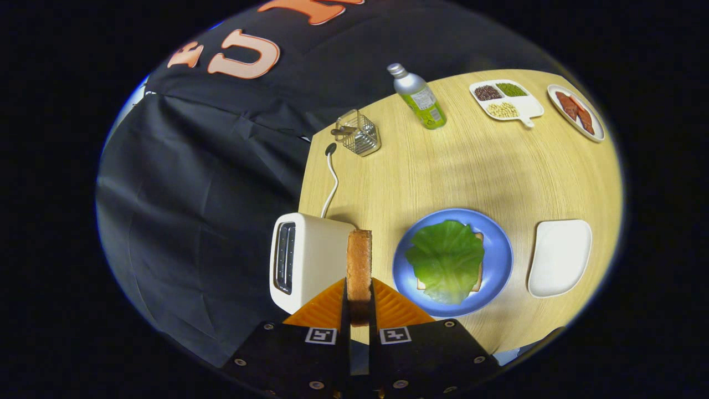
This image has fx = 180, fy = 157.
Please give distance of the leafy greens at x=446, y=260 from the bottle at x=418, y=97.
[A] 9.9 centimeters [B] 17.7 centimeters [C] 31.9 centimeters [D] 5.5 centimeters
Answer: [C]
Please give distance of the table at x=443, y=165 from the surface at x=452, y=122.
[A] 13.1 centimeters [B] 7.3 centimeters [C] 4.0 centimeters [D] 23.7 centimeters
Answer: [A]
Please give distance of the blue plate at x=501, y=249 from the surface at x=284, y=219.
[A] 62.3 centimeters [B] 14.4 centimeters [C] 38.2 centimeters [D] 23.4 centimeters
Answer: [C]
